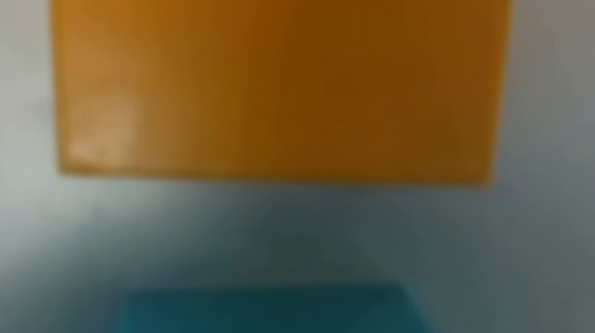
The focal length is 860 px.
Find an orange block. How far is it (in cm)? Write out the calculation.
Pixel: (277, 58)
Edges: (55, 60), (503, 60)
Size in the image = 503 − 55 = 448 px
True size ≈ 4.6 cm
Depth = focal length × true size / size in the image = 860 × 4.6 / 448 = 8.8 cm
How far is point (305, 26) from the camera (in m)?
0.087
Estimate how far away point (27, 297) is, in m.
0.123
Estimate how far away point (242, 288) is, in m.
0.123
